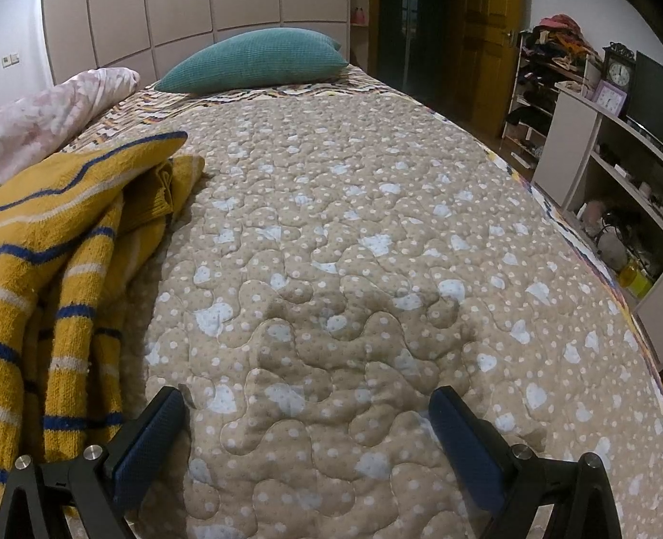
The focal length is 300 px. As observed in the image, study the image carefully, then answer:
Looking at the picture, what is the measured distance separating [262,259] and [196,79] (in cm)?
57.7

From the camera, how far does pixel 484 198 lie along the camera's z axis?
22.0 centimetres

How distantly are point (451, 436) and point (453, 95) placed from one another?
2939mm

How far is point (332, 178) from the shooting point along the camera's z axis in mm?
228

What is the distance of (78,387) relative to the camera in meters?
0.071

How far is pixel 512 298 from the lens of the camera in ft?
0.475

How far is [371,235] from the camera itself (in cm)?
17.8

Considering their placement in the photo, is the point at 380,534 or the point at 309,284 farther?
the point at 309,284

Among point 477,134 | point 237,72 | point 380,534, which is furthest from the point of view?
point 477,134

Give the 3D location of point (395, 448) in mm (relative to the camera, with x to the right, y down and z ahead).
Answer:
(26, 67, 95)

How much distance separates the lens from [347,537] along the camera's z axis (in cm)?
7.0

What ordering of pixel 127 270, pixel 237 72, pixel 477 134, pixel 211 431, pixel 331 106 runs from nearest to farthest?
pixel 211 431, pixel 127 270, pixel 331 106, pixel 237 72, pixel 477 134

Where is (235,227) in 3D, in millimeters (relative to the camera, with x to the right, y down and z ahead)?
(-60, -28, 181)

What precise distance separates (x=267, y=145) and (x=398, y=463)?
0.947 feet

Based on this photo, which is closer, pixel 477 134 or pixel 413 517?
pixel 413 517

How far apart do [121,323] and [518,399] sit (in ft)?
0.648

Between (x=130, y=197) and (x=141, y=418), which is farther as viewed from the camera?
(x=130, y=197)

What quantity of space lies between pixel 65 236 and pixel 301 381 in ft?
0.418

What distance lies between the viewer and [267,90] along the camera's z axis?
50.5cm

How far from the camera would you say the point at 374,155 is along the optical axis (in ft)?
0.857

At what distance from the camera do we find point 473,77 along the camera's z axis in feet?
6.282

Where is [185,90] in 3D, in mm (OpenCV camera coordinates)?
(-307, -408, 506)

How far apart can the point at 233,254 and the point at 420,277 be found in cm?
10.4
